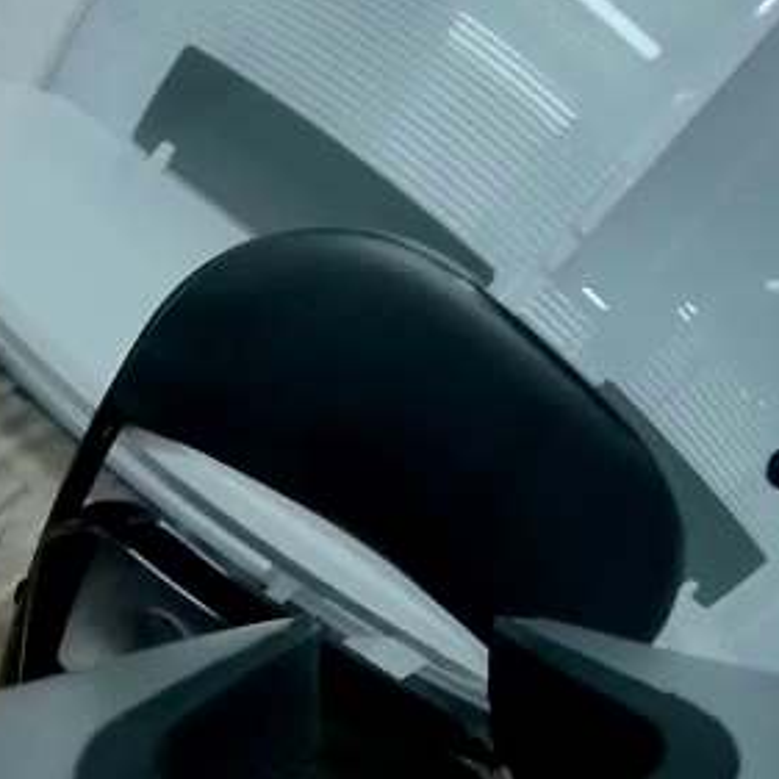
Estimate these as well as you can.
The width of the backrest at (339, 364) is 17.5cm.
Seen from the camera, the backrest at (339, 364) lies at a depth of 23.9cm.
